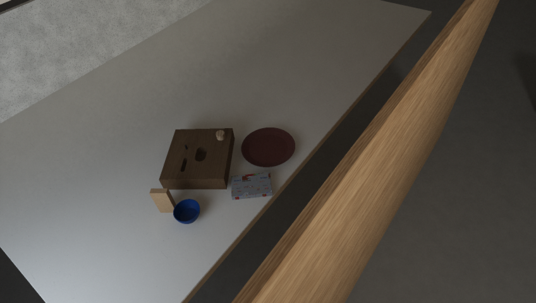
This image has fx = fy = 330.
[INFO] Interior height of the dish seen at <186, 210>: 2.9 cm
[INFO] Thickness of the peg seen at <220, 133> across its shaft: 2.8 cm
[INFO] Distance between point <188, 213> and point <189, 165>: 14.8 cm
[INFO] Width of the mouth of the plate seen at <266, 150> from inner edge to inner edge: 17.6 cm
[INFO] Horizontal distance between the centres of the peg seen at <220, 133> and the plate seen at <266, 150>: 15.2 cm
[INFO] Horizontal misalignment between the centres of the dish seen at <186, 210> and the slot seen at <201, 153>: 19.4 cm
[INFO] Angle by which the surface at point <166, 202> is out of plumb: 0°
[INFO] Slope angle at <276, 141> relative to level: 0°
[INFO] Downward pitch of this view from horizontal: 48°
